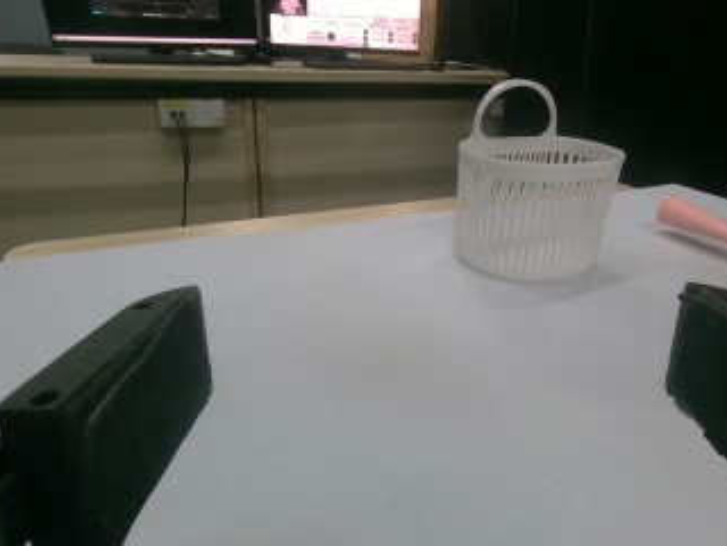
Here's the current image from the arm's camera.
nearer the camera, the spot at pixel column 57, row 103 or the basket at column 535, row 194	the basket at column 535, row 194
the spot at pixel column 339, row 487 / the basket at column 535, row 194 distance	24 cm
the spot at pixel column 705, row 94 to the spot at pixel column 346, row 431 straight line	122 cm
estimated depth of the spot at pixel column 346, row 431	23 cm
